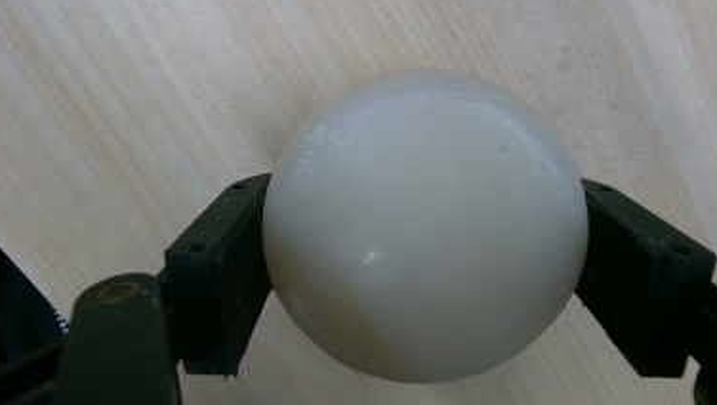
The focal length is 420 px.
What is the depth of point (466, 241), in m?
0.07
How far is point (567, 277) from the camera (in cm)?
8.2
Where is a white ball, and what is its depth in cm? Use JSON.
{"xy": [424, 211], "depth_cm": 7.4}
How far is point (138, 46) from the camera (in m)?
0.11
